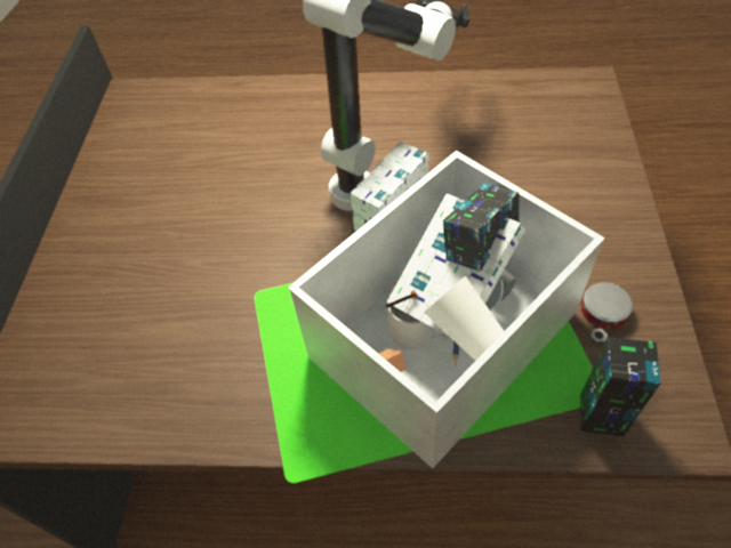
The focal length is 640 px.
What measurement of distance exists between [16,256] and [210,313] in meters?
0.421

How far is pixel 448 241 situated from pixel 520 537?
100.7 cm

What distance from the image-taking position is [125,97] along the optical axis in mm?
1636

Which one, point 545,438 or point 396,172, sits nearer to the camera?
point 545,438

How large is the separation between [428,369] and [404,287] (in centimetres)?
15.9

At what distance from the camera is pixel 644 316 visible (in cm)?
116.5

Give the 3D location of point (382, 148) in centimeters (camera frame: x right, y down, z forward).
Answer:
(3.8, -28.9, 146.7)

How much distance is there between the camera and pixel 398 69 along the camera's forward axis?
2841 millimetres

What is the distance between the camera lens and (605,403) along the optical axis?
95.2cm

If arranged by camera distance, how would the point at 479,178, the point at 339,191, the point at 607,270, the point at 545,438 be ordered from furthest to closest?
the point at 339,191
the point at 607,270
the point at 479,178
the point at 545,438

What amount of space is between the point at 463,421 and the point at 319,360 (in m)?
0.274

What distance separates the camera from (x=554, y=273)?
1130 millimetres

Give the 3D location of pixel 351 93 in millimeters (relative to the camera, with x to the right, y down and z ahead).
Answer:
(-26, -325, 1143)

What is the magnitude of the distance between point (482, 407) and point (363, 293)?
0.956 feet

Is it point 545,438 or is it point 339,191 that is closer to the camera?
point 545,438

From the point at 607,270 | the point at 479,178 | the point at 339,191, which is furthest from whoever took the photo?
the point at 339,191

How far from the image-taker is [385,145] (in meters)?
1.473

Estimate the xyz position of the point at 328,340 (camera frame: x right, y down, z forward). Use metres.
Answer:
(-0.058, 0.105, 1.001)

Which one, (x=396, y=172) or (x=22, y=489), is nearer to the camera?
(x=396, y=172)

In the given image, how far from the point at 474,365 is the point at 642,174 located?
74.7 centimetres

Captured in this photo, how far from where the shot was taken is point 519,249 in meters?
1.162

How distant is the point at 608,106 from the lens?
4.941ft

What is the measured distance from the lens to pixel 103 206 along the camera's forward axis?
4.634 feet
